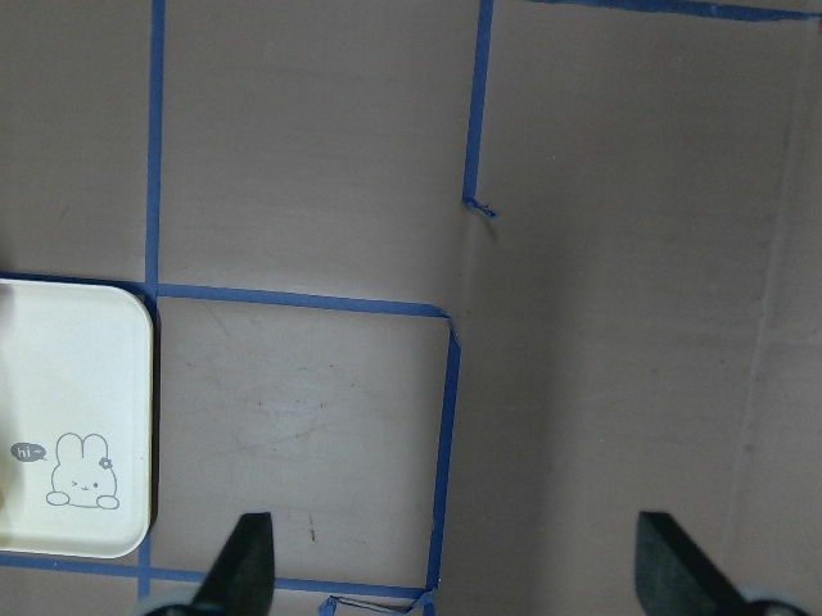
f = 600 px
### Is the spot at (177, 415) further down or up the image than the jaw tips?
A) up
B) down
A) up

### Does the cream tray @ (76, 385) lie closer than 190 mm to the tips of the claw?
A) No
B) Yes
A) No

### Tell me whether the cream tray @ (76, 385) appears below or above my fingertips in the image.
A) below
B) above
B) above

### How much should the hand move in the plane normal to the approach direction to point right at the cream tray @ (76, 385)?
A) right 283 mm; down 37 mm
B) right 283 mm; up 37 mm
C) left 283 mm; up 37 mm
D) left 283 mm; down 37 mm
D) left 283 mm; down 37 mm

